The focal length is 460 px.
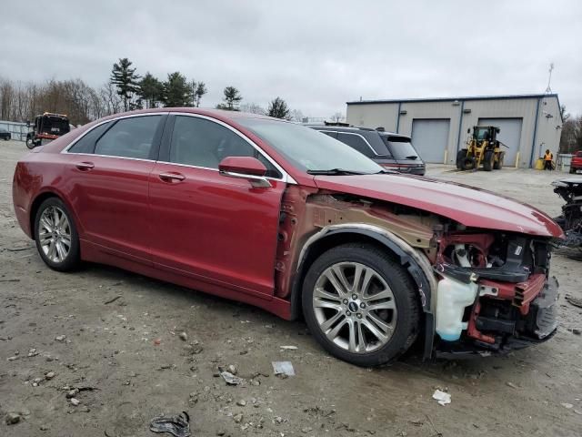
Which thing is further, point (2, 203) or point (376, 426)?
point (2, 203)

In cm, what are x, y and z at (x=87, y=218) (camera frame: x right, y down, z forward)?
(-185, 0, 417)

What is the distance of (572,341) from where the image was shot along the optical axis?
3.54 meters

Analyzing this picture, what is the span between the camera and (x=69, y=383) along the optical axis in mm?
2600

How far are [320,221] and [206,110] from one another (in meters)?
1.50

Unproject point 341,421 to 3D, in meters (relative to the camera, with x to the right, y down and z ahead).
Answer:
(0.26, 1.06, 2.38)

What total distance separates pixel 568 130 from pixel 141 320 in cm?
6793

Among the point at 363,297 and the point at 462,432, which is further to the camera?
the point at 363,297

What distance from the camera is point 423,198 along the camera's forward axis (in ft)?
9.25

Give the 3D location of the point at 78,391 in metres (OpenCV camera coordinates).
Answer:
(-1.18, 0.95, 2.53)

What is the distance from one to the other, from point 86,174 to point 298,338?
2.43 meters

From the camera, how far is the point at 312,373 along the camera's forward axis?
112 inches

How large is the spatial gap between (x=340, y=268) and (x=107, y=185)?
227cm

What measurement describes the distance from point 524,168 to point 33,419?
3437 cm

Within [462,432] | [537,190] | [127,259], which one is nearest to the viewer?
[462,432]

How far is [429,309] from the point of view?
2.65 metres

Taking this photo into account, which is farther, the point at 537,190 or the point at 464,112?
the point at 464,112

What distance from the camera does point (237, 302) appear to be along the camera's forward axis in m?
3.94

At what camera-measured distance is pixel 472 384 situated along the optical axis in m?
2.84

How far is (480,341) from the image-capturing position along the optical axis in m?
2.67

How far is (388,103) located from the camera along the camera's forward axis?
38344mm

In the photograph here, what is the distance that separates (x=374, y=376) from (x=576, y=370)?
1.42m

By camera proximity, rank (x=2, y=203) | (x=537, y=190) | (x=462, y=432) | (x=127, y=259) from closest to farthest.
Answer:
(x=462, y=432), (x=127, y=259), (x=2, y=203), (x=537, y=190)
